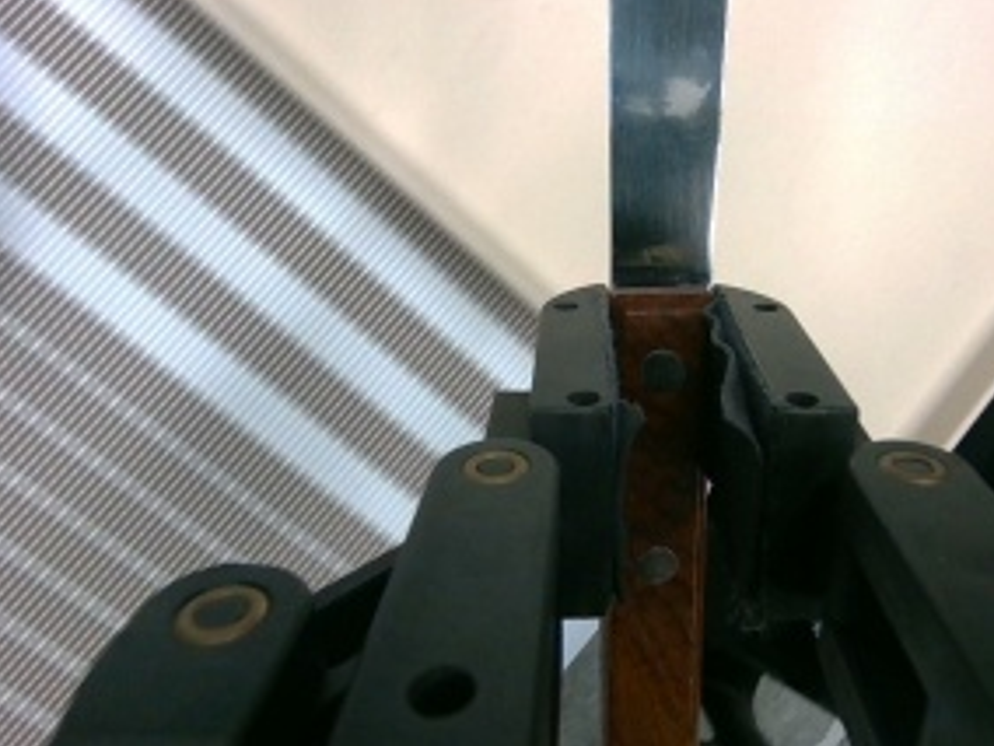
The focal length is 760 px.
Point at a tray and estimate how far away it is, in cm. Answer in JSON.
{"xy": [953, 180], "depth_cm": 21.1}
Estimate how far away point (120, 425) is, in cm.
16.5
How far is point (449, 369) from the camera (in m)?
0.18
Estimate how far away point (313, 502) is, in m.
0.18
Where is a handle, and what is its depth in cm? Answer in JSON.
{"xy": [659, 600], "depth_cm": 10.3}
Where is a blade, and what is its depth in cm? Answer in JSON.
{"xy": [670, 127], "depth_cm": 9.2}
